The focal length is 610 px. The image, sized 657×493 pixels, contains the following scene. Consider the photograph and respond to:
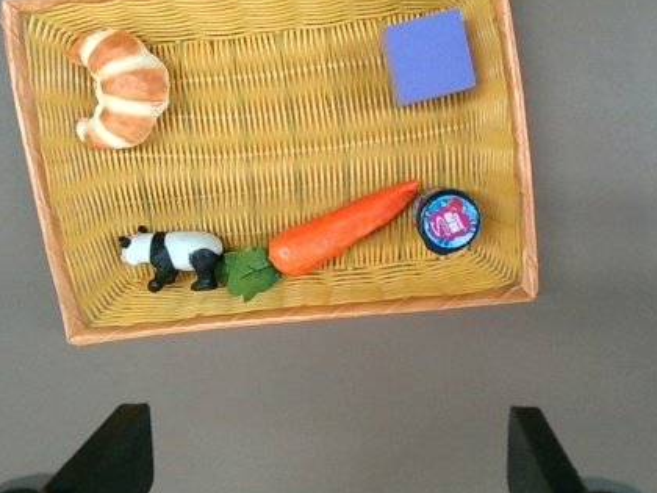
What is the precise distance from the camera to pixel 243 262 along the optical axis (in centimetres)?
52.7

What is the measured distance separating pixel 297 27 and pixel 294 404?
0.343 metres

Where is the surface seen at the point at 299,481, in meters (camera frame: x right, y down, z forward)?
(-0.026, 0.222, 0.590)

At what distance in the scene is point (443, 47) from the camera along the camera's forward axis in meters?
0.455

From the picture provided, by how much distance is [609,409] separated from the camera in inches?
21.97

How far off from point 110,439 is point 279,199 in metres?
0.419

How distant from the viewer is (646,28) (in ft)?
1.645

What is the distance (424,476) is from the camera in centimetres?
58.0

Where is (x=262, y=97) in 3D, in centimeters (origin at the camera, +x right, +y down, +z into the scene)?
(-5.8, -13.2, 53.4)

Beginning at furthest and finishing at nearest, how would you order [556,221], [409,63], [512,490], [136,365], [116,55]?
1. [136,365]
2. [556,221]
3. [116,55]
4. [409,63]
5. [512,490]

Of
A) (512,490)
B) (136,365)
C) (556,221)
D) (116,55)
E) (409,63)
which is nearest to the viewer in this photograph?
(512,490)

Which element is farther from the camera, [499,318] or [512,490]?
[499,318]

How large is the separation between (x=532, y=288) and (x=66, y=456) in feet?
1.514

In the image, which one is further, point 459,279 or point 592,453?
point 592,453

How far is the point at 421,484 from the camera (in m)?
0.582

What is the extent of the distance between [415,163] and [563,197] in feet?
0.452

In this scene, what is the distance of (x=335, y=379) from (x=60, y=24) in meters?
0.388

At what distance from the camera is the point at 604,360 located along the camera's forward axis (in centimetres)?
55.1

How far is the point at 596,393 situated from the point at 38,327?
52.5cm

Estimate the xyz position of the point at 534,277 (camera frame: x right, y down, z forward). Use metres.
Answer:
(0.165, 0.025, 0.478)

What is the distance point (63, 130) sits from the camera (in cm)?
52.3

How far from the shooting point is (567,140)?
522mm

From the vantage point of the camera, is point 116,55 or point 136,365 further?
point 136,365
